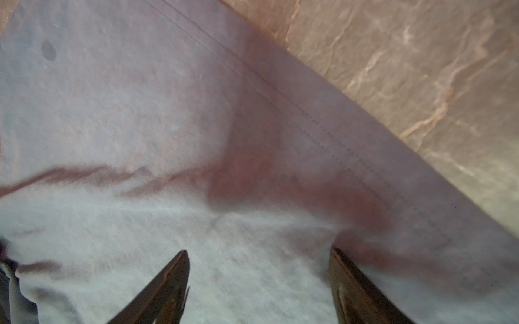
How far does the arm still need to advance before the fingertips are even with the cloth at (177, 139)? About 5 cm
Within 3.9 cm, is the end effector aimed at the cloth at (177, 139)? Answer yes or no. No
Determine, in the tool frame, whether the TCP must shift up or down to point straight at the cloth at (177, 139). Up
